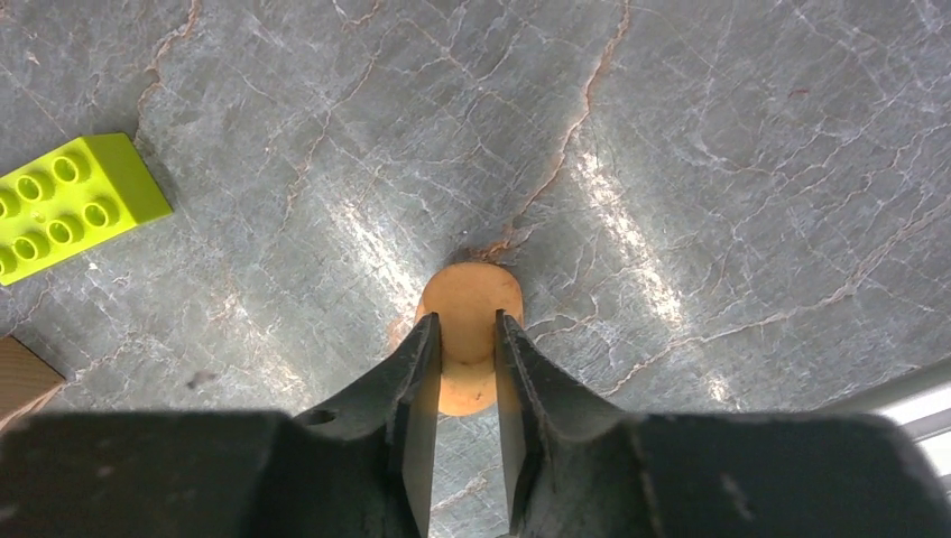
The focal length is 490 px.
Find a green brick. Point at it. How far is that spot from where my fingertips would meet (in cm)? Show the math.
Where the fingertips would meet: at (467, 325), depth ≈ 15.0 cm
Green brick: at (77, 196), depth ≈ 16.0 cm
Ahead = object depth − fingertip depth = 16.0 − 15.0 = 1.0 cm
Right of the fingertips ≈ -13.0 cm
Down from the fingertips ≈ -4.1 cm
Total distance = √(ahead² + right² + down²) = √(1.0² + (-13.0)² + (-4.1)²) = 13.7 cm
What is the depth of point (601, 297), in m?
0.175
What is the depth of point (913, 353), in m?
0.171
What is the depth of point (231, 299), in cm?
19.0
